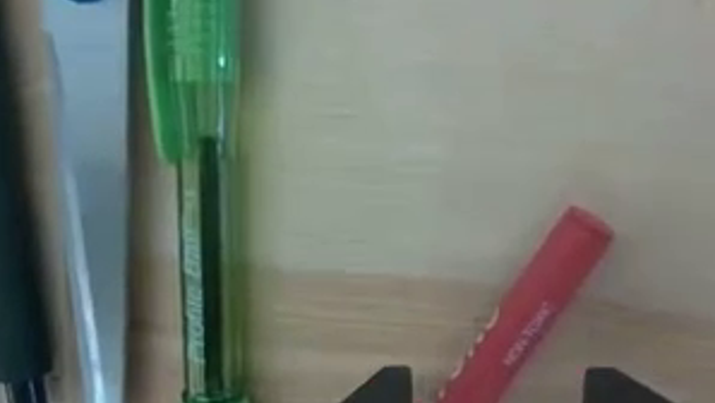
distance camera the surface at 589,267
Tell me briefly. -> From where the picture was taken, the surface at 589,267 is about 11.0 centimetres away.
Does the surface at 13,289 lie beyond 30 centimetres of the camera? (yes/no) -> no
Looking at this photo, is the surface at 133,332 farther from the camera than the surface at 577,128? (yes/no) -> yes
how far the surface at 13,289 from the surface at 577,128
Tell me briefly. -> The straight-line distance between the surface at 13,289 and the surface at 577,128 is 9.7 centimetres.
